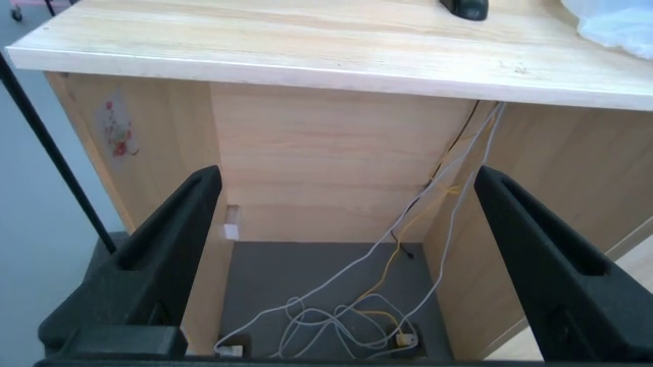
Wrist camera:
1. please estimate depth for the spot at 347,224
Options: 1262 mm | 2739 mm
1262 mm
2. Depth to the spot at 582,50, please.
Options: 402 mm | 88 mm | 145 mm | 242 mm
402 mm
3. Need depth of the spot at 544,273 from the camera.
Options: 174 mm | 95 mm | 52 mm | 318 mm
95 mm
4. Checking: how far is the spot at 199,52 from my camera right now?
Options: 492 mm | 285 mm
285 mm
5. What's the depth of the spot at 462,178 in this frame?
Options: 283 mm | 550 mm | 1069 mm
1069 mm
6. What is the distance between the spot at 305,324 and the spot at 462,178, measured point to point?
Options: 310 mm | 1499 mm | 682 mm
682 mm
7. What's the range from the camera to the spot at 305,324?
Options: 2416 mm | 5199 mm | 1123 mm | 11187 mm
1123 mm
